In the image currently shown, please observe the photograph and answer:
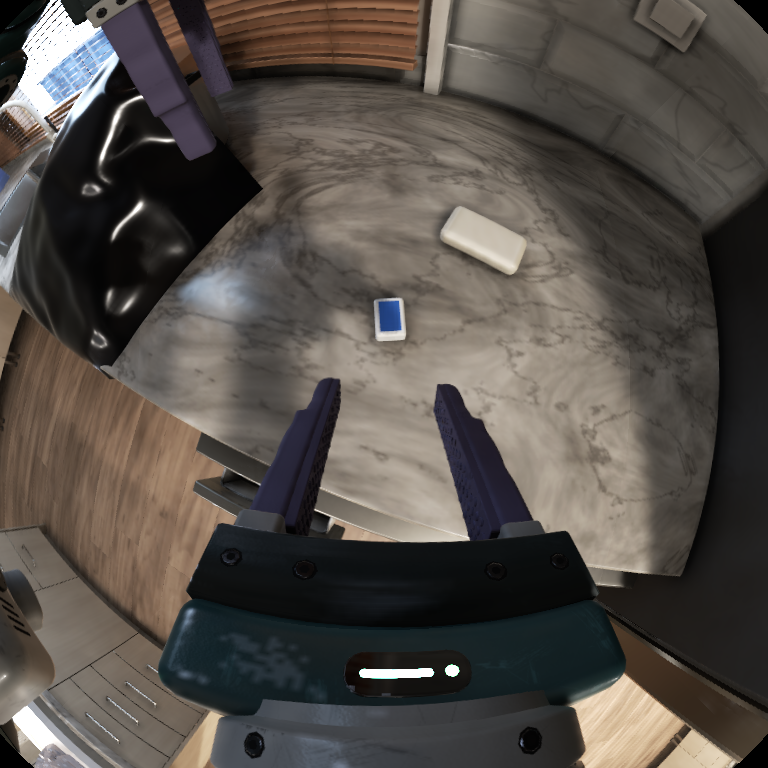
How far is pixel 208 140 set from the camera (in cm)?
10.9

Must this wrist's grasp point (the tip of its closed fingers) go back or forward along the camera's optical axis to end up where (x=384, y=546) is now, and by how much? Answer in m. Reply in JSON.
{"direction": "back", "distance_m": 0.111}

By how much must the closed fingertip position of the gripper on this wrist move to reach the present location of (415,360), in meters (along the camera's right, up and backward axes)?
(0.025, 0.027, -0.104)

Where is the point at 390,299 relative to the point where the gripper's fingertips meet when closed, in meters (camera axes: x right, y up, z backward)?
(0.003, 0.080, -0.098)

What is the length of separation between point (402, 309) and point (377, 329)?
0.093 ft

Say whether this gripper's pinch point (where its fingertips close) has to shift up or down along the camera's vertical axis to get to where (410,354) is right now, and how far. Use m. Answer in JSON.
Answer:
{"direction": "up", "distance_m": 0.032}

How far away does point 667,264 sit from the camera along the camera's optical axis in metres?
0.299

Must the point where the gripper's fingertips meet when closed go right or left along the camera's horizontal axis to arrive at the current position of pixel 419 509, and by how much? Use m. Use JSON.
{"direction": "right", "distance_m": 0.028}

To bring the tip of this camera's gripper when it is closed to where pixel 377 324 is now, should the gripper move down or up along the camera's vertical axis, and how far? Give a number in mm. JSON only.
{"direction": "up", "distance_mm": 56}

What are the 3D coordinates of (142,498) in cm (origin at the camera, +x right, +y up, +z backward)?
(-112.7, -53.4, -108.9)

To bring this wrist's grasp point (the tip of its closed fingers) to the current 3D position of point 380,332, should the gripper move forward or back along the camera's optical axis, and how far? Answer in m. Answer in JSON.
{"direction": "forward", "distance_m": 0.092}

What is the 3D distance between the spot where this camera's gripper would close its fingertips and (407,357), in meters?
0.110

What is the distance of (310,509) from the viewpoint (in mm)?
89

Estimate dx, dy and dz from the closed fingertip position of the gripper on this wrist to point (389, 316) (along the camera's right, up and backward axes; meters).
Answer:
(0.003, 0.063, -0.094)

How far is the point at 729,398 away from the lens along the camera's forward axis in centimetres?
25.0

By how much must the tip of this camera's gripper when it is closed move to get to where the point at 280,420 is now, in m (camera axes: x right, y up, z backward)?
(-0.093, -0.026, -0.095)

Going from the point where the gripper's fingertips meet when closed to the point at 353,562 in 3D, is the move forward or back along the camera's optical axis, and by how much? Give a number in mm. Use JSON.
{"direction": "back", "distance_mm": 115}

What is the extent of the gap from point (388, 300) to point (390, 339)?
0.034 m

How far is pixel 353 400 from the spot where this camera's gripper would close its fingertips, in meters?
0.102

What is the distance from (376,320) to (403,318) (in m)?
0.023
